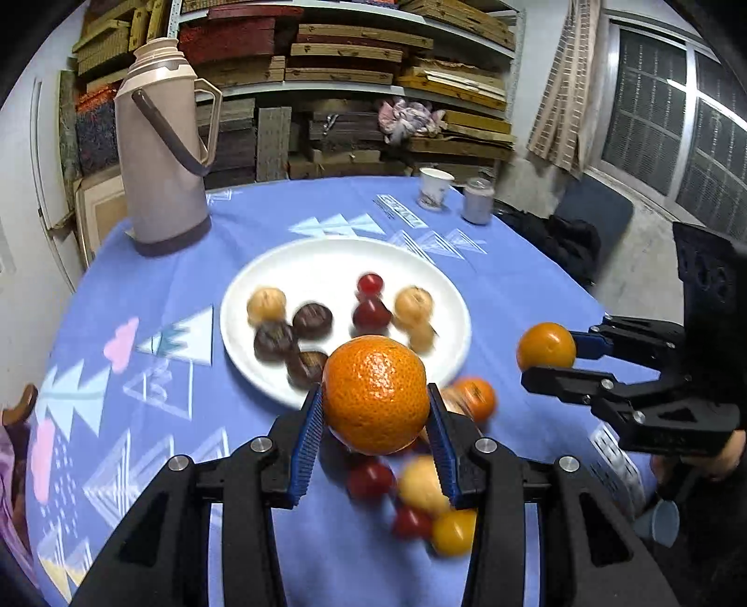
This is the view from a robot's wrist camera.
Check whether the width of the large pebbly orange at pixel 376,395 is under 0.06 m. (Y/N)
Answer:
Y.
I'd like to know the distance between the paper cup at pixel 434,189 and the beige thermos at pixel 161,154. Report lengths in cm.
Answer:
52.4 cm.
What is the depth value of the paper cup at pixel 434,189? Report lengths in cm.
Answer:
56.1 cm.
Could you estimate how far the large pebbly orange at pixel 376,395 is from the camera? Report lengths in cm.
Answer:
9.2 cm.
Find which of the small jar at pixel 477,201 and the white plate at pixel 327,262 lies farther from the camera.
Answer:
The small jar.
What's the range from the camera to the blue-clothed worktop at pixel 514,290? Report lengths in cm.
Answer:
40.1 cm.
